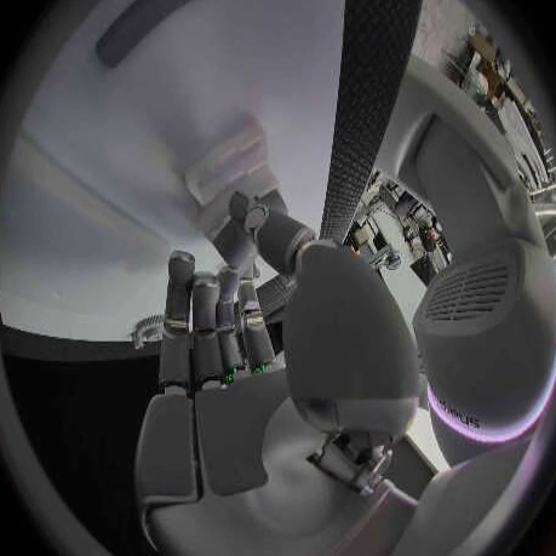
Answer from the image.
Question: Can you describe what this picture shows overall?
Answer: A wide, round-edged view looks along a grey robotic hand with jointed fingers, held near a smooth pale surface. A rounded robot part with a vent and a glowing ring is on the right. Behind it is a cluttered room.

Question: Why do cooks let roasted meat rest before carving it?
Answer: So it keeps more of its juices

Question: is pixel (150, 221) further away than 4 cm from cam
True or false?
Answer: True.

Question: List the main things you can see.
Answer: robotic hand, pale surface, vented robot part, dark textured strip, cluttered background

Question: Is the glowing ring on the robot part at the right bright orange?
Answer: No, the ring glows a pinkish purple.

